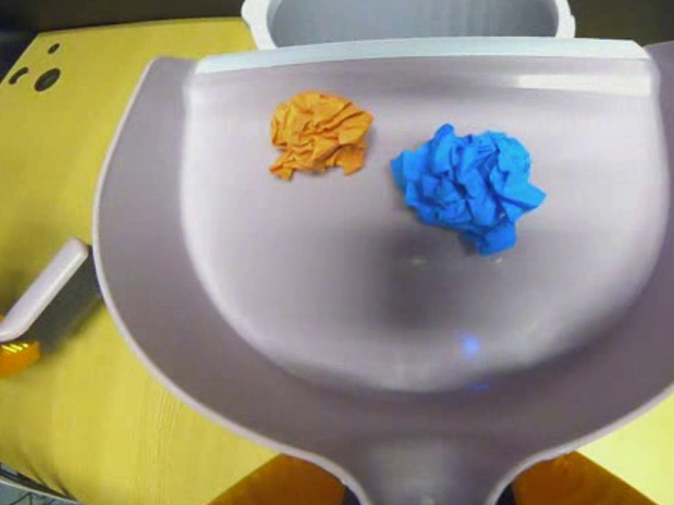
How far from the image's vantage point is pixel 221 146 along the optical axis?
191mm

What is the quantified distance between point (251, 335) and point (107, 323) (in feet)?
1.317

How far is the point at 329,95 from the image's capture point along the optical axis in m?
0.179

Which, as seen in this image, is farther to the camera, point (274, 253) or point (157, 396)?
point (157, 396)

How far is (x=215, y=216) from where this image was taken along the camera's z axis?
18.6cm

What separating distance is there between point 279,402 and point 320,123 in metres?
0.111

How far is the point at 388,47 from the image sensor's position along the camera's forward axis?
170 millimetres

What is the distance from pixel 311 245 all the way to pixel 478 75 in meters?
0.096

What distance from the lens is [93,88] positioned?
66.4cm

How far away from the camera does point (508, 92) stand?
166mm

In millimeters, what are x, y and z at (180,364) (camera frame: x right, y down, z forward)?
(-47, 37, 136)

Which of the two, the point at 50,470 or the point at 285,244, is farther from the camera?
the point at 50,470

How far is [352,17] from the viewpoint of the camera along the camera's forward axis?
412mm

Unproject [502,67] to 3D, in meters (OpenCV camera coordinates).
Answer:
(0.061, -0.078, 0.162)

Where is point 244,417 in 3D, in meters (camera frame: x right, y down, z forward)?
(-0.027, 0.051, 0.126)

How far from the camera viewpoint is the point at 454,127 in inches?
6.74

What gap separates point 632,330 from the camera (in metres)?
0.134

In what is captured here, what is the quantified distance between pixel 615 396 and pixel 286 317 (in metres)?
0.112

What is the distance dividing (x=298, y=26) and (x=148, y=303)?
0.320 meters

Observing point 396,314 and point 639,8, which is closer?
point 396,314

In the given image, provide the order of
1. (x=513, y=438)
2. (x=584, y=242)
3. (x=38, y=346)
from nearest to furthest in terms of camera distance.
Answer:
(x=513, y=438) < (x=584, y=242) < (x=38, y=346)

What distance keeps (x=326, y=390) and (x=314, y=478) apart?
4.7 centimetres

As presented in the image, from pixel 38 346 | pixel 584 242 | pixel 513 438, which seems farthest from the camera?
pixel 38 346
